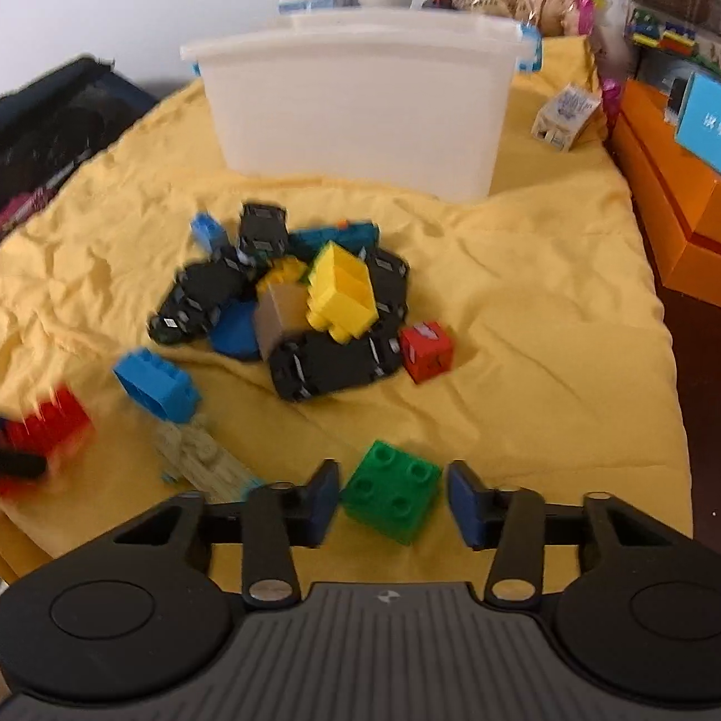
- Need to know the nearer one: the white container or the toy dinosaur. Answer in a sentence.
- Comparing the white container with the toy dinosaur, the nearer to the camera is the toy dinosaur.
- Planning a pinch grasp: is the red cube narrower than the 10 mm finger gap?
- No
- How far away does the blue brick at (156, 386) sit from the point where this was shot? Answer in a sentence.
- In camera coordinates, the blue brick at (156, 386) has a depth of 178 mm.
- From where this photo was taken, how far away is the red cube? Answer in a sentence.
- Seen from the camera, the red cube lies at a depth of 195 mm.
